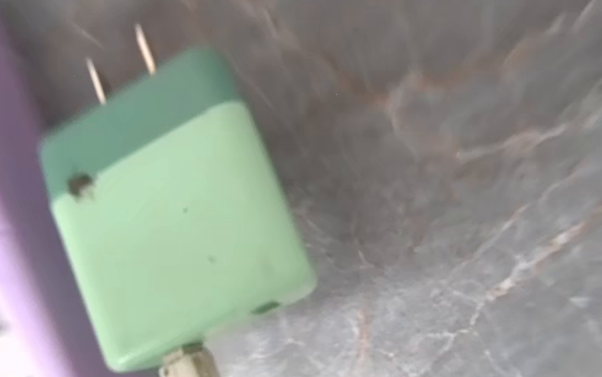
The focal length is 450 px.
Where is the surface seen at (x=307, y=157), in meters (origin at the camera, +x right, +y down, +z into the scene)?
(0.001, -0.007, 0.117)

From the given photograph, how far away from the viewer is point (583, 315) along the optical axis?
0.126m

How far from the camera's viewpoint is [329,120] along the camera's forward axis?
11.6 centimetres

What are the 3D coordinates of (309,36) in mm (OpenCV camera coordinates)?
(1, -32, 114)

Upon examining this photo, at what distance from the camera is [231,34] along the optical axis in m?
0.113

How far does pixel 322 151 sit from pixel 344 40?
24mm

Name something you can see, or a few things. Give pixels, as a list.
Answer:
- teal adapter [176,218]

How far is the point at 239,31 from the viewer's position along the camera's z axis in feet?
0.370

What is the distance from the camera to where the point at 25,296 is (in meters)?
0.089

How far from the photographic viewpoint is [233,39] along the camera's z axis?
0.370 feet

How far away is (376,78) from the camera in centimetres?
11.6

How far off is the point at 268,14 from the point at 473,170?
0.061 metres

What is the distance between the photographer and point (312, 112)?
4.57 inches

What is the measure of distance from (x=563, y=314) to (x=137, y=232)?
11.3 cm

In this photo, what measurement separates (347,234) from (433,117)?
3.3 cm
